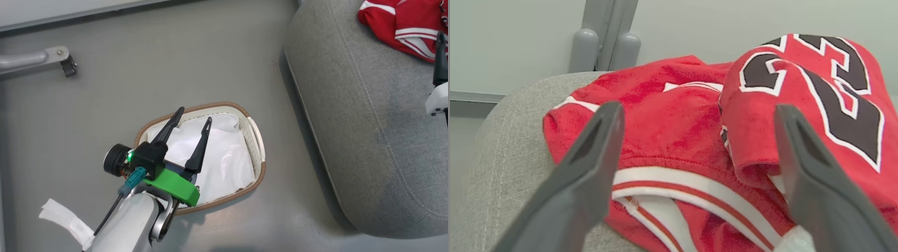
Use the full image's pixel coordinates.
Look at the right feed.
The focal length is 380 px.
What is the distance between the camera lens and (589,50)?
679 mm

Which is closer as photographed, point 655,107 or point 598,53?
point 655,107

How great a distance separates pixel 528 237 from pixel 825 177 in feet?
0.20

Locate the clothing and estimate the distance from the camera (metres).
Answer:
(684, 136), 0.235 metres

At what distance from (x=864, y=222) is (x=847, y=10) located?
77.8cm

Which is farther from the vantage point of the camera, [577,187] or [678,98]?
[678,98]

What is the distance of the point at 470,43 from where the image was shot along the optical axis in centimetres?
63.1

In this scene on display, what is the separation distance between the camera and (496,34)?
24.86 inches

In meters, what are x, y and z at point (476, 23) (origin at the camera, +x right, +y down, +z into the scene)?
(-0.317, -0.165, 0.612)

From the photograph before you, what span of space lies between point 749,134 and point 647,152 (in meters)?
0.08

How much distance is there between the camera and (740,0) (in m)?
0.68

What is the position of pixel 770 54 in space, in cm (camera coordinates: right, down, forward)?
(5.3, -3.9, 20.6)

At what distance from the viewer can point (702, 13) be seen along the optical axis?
0.68 m

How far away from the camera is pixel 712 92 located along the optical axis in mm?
259

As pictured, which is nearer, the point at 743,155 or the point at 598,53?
the point at 743,155

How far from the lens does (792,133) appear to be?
0.10 m

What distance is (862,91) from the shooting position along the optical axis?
20.3cm

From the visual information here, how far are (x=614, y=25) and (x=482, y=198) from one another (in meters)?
0.47
